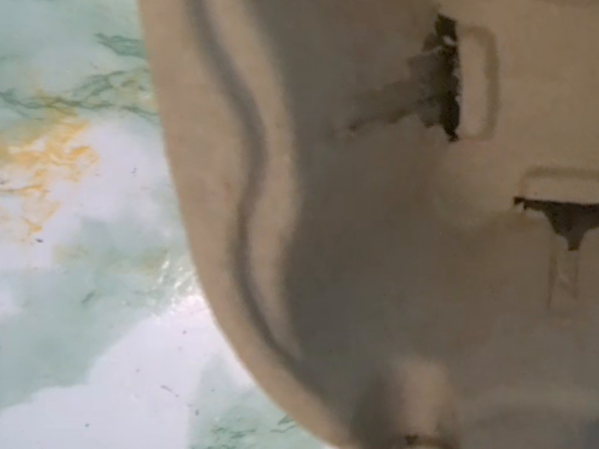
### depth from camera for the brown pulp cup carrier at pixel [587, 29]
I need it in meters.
0.090 meters.

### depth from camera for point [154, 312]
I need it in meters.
0.196 meters.

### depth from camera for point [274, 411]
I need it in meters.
0.195 meters.

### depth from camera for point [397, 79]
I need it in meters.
0.097 meters.

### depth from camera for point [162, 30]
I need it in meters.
0.080 meters.

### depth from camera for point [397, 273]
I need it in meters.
0.104 meters.

